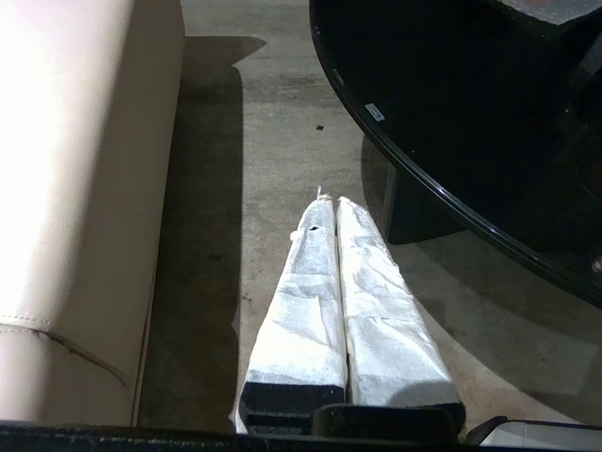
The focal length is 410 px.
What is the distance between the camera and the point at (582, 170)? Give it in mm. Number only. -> 394
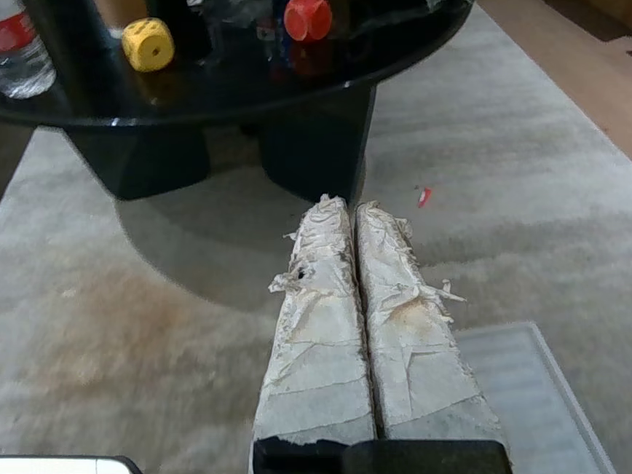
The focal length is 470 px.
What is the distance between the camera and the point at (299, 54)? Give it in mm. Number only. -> 645
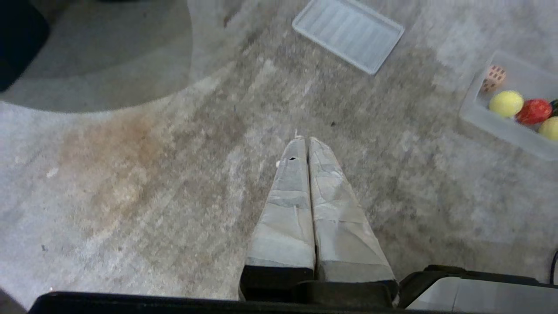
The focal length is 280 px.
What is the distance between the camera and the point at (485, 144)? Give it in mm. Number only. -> 707
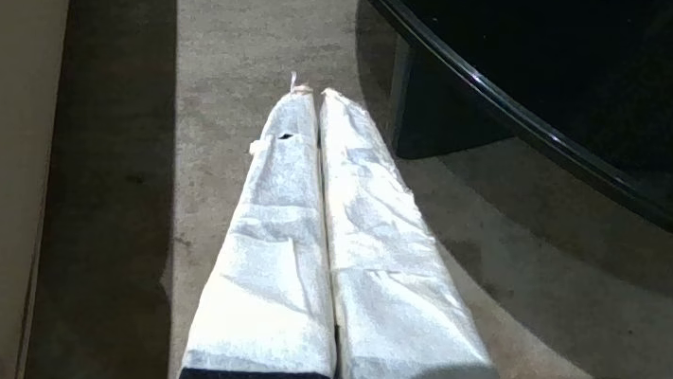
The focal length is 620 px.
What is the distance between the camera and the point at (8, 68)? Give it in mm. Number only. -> 458
